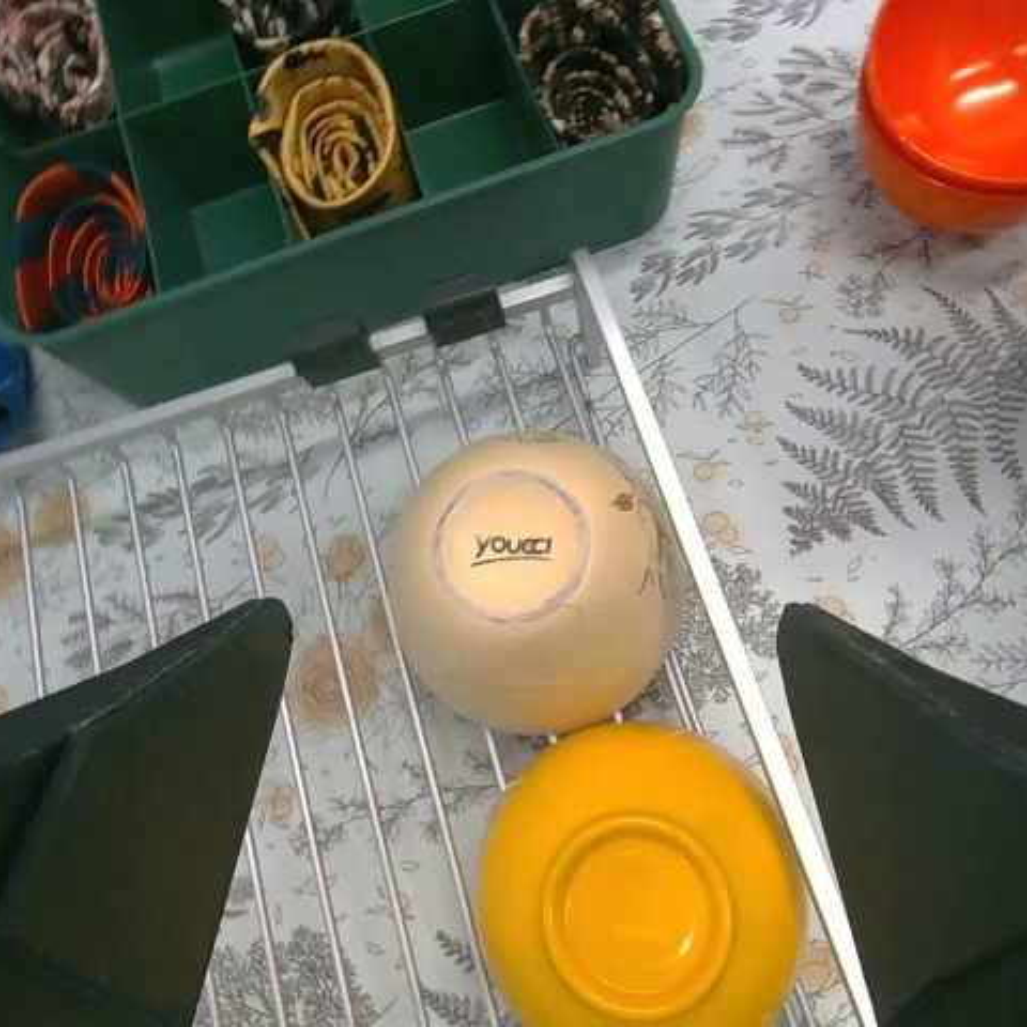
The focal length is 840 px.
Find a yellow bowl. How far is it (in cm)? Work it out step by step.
Location: (638, 871)
Endpoints: (480, 875), (799, 875)
Span in pixels = 799 - 480 = 319 px
Actual span ≈ 9.5 cm
Distance from the camera = focal length × actual span / span in pixels = 840 × 9.5 / 319 = 25.0 cm
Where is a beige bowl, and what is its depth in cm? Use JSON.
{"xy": [540, 578], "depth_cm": 25.3}
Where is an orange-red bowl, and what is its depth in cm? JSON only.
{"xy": [938, 204], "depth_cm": 34.9}
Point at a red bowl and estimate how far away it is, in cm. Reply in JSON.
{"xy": [1000, 95], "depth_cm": 35.6}
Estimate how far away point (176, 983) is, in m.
0.11
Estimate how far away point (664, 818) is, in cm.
23.7
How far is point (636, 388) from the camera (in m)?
0.28
